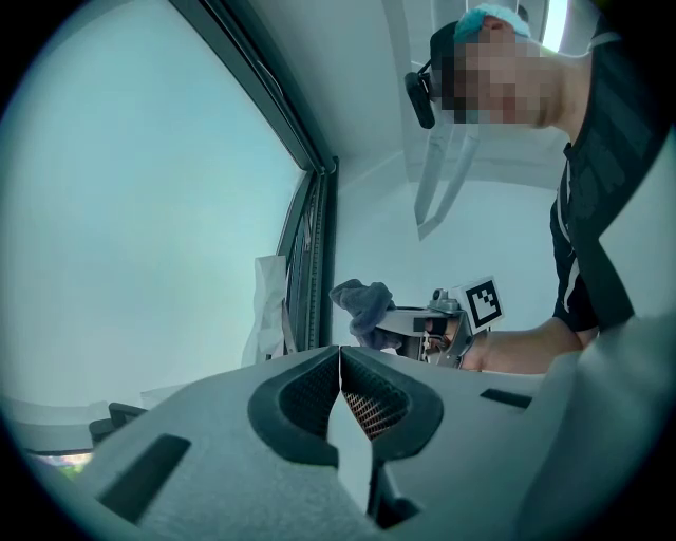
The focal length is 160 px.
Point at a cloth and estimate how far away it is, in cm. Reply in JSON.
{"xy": [361, 308], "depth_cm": 20.2}
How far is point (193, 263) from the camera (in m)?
0.247
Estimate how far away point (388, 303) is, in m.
0.210
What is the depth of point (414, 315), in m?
0.194
